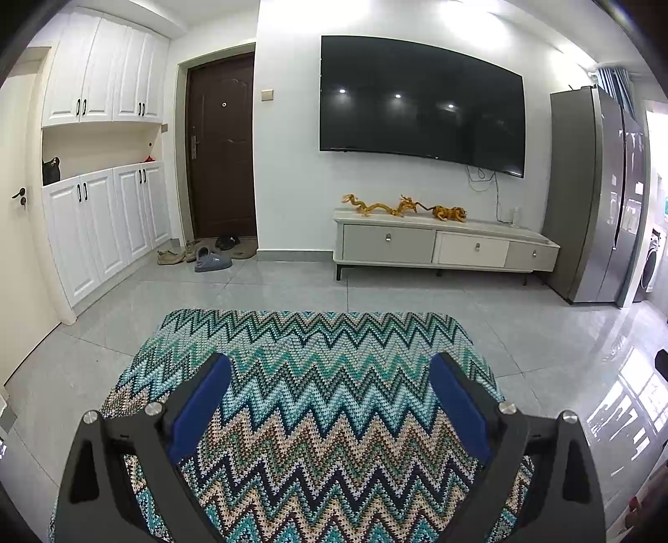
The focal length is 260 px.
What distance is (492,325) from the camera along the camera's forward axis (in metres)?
1.211

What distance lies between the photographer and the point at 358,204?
1.602 meters

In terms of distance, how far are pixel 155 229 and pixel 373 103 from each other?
86.30 inches

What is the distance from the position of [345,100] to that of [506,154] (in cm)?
123.5

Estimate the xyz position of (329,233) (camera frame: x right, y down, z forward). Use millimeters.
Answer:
(-5, -347, 1834)

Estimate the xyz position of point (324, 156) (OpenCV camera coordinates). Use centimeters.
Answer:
(-3.8, -84.5, 158.6)

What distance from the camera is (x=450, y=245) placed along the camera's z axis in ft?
5.030

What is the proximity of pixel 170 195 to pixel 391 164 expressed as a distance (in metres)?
2.118

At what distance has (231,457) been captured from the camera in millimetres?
225

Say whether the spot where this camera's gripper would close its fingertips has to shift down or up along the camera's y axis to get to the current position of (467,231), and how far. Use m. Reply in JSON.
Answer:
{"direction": "up", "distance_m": 0.362}

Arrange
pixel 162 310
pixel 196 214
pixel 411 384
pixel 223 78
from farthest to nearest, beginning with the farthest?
pixel 196 214
pixel 223 78
pixel 162 310
pixel 411 384

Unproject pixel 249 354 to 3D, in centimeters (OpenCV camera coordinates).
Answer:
(-12.9, 11.5, 38.2)

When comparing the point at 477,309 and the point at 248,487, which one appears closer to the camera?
the point at 248,487

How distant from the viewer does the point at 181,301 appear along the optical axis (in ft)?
4.610

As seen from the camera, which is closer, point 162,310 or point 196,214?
point 162,310

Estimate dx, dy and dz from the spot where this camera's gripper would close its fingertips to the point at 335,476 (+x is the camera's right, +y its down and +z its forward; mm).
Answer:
(6, 171, 84)

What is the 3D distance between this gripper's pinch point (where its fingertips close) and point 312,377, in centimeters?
23.9

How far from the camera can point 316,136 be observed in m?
1.532

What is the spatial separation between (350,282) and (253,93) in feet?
5.014

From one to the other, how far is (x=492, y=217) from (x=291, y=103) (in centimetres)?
172.2

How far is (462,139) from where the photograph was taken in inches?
55.37

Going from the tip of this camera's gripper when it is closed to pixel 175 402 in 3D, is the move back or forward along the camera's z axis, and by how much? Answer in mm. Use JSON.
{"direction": "back", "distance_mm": 61}

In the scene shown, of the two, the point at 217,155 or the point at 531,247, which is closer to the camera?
the point at 531,247

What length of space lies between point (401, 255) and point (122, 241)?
2184 mm

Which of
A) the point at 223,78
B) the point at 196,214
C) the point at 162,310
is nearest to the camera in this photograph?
the point at 162,310

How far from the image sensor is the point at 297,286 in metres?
1.603

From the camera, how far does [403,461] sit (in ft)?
0.738
